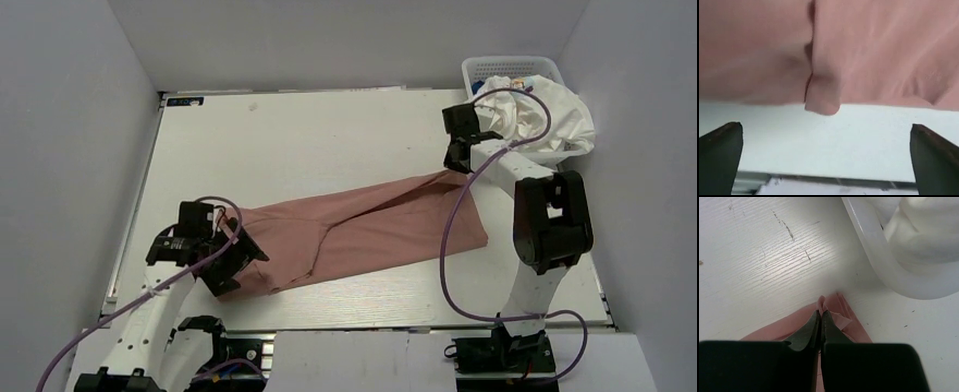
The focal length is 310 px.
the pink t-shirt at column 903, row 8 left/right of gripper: right
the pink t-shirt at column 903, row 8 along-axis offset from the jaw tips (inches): 3.9
